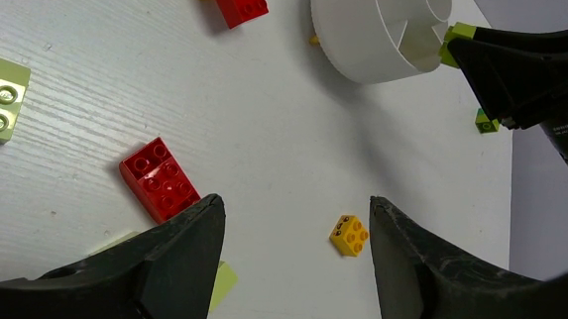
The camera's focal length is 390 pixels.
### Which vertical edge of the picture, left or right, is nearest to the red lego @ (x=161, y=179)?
left

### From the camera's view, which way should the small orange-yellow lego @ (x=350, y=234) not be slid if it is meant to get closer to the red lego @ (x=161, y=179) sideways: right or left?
right

